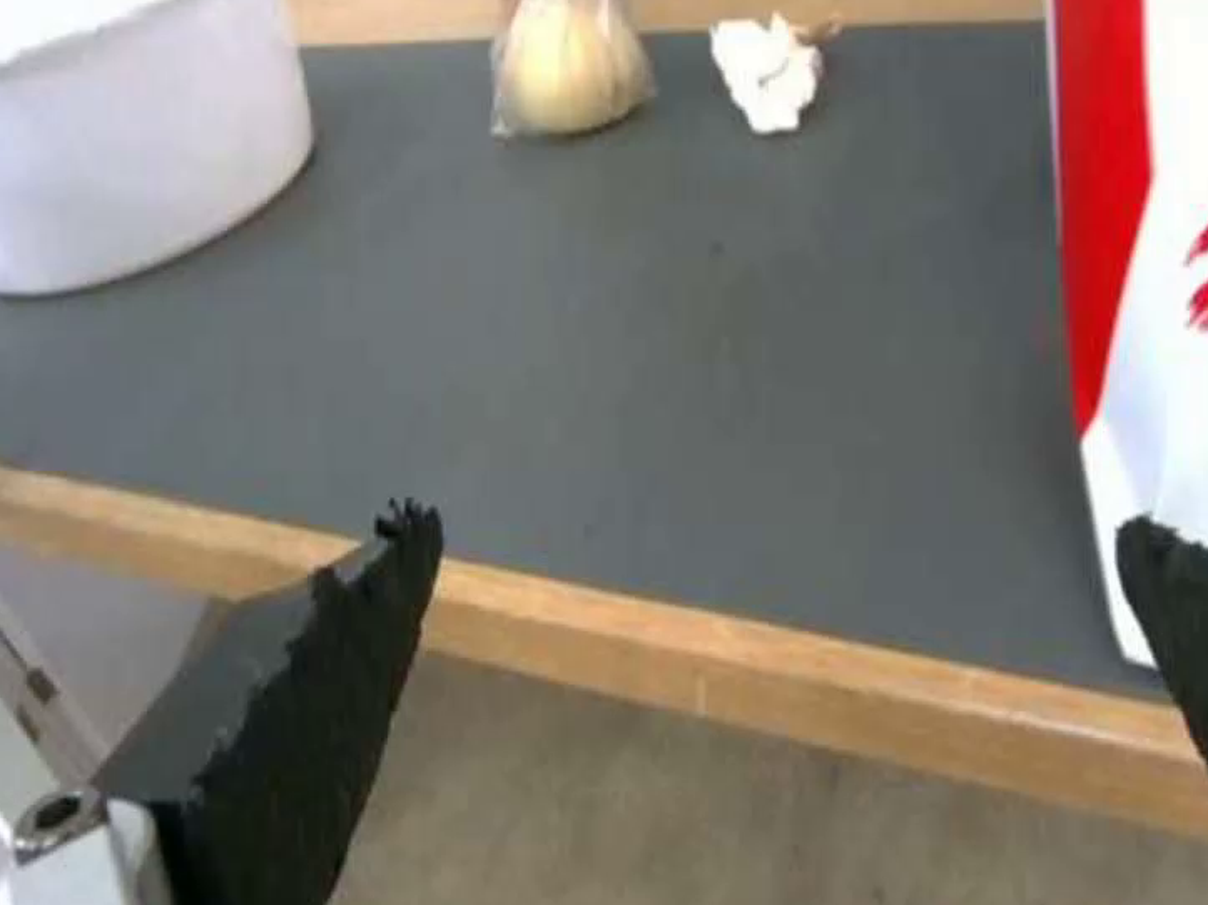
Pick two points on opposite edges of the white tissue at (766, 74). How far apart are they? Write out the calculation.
Actual size ≈ 5.0 cm
Edges: (726, 81), (820, 67)
Size in pixels = √((820 − 726)² + (81 − 67)²) = 95 px
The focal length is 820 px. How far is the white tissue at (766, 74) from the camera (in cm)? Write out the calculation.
Depth = focal length × actual size / size in pixels = 820 × 5.0 / 95 = 43.2 cm
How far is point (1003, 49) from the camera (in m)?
0.463
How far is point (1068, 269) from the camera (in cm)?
21.6
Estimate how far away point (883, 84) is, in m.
0.453
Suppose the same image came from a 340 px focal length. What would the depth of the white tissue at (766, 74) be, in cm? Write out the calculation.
Depth = focal length × actual size / size in pixels = 340 × 5.0 / 95 = 17.9 cm
